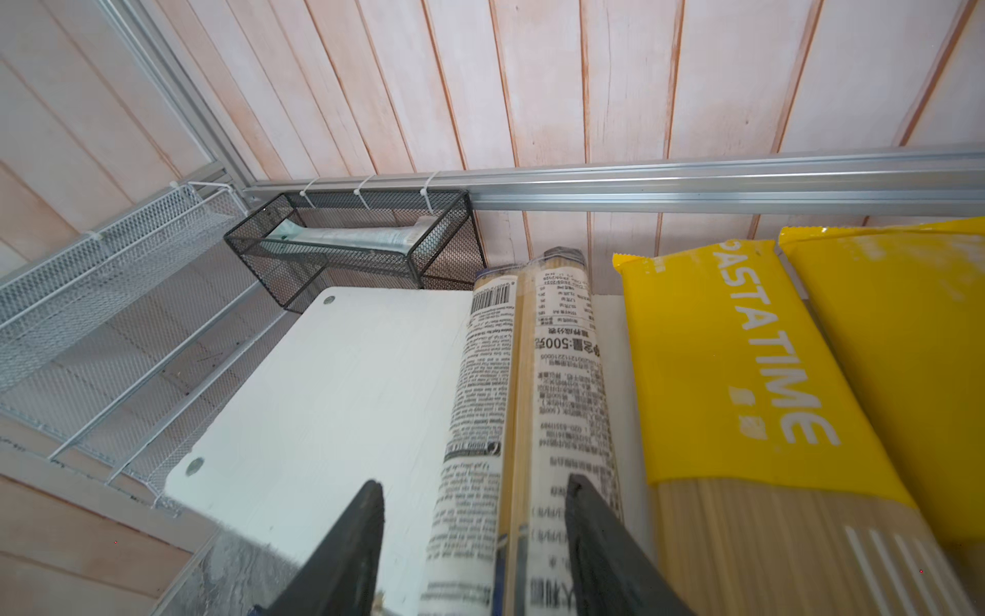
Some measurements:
What translation, sideways and vertical only, points the jaws at the floor yellow bag at (791,527)?
(a) right 0.109 m, down 0.027 m
(b) left 0.109 m, down 0.027 m
(c) left 0.109 m, up 0.027 m
(d) right 0.109 m, up 0.027 m

a

How far in front of the end effector tip, along its axis, is the floor yellow bag at (791,527)?

0.008 m

